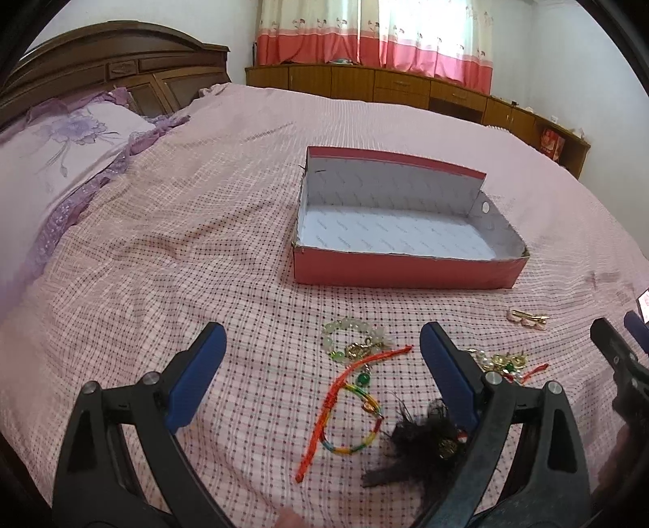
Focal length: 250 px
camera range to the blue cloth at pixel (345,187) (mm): no blue cloth in this image
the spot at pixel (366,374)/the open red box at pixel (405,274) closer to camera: spot at pixel (366,374)
